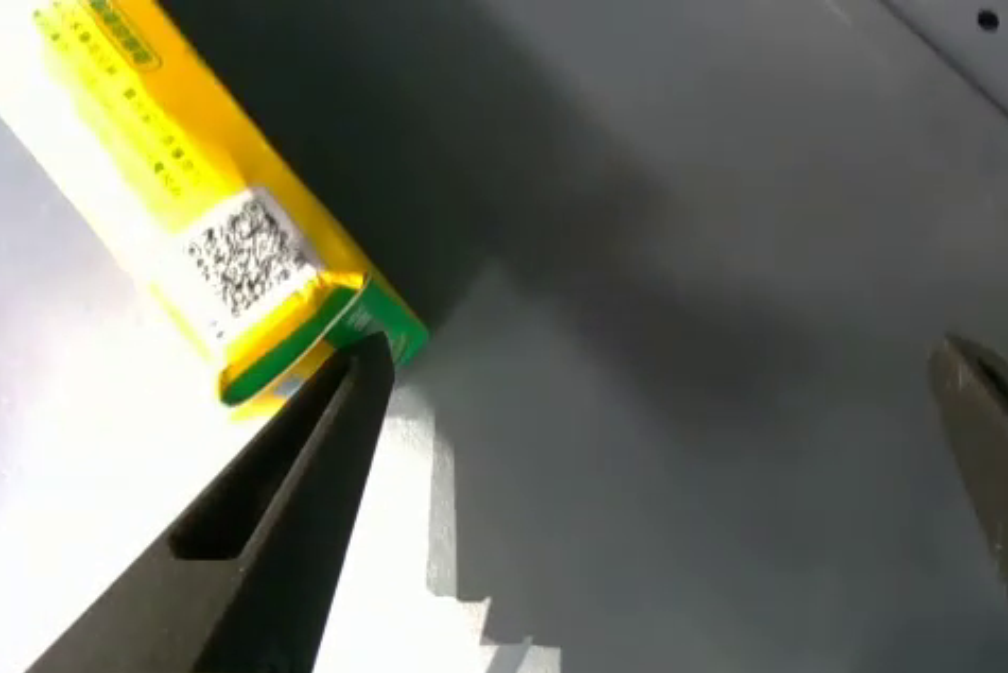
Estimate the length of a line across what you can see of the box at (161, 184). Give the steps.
Real size ≈ 3.3 cm
Opposite edges: (100, 236), (247, 114)
Apparent size = √((247 - 100)² + (236 - 114)²) = 191 px
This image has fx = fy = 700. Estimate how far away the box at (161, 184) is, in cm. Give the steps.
Distance from the camera = focal length · real size / apparent size = 700 · 3.3 / 191 = 12.1 cm
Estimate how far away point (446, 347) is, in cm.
15.9
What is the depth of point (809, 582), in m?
0.157
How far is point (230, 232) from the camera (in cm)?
11.7
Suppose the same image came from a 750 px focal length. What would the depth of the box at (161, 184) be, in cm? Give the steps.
Distance from the camera = focal length · real size / apparent size = 750 · 3.3 / 191 = 13.0 cm
